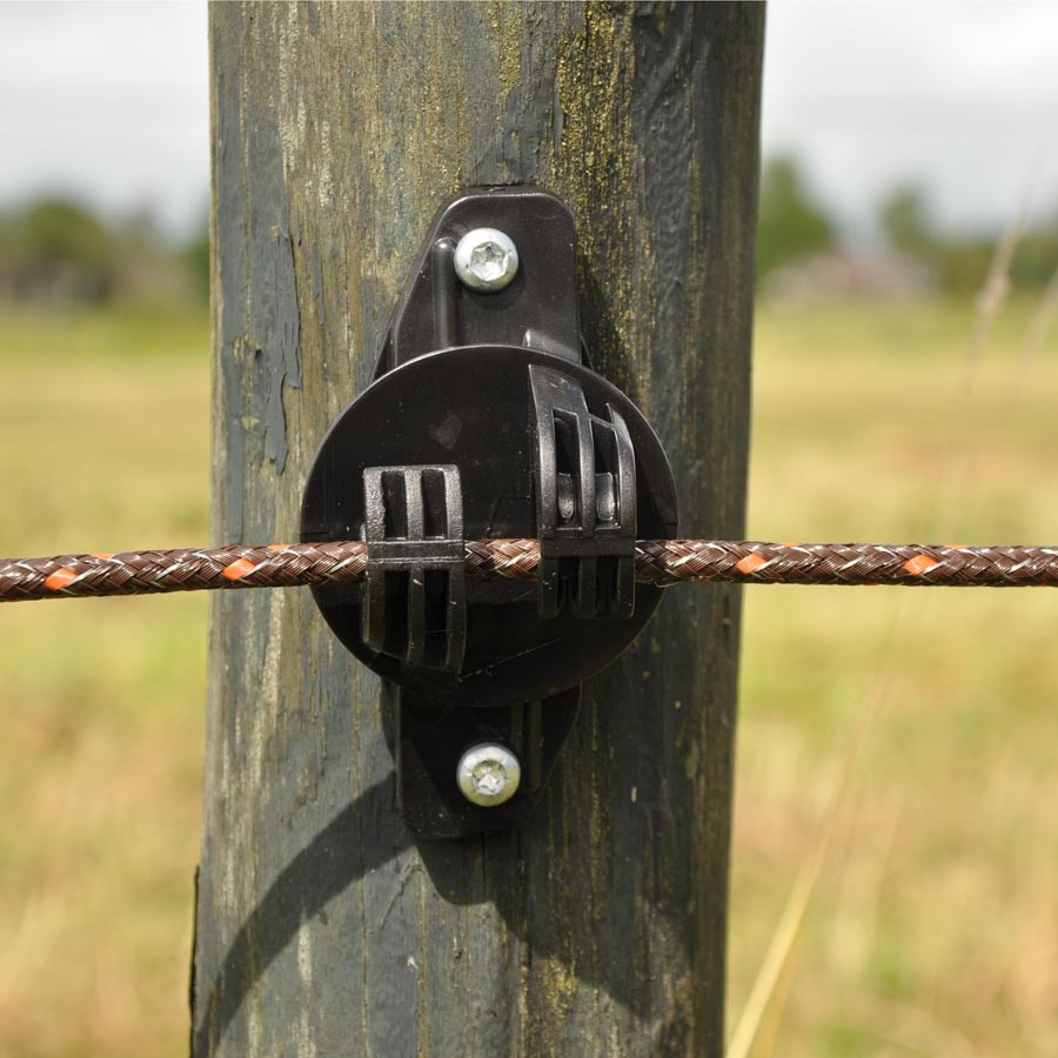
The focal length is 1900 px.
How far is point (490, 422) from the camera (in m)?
0.29
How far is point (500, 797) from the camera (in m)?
0.30
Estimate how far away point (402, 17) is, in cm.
29.1
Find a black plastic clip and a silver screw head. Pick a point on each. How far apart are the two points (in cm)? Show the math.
Black plastic clip: at (489, 474), depth ≈ 28.8 cm
Silver screw head: at (486, 260), depth ≈ 29.4 cm
Offset across the image ≈ 3.3 cm
Depth offset = 29.4 - 28.8 = 0.6 cm
Straight-line distance = √(offset across the image² + depth offset²) = √(3.3² + 0.6²) = 3.4 cm
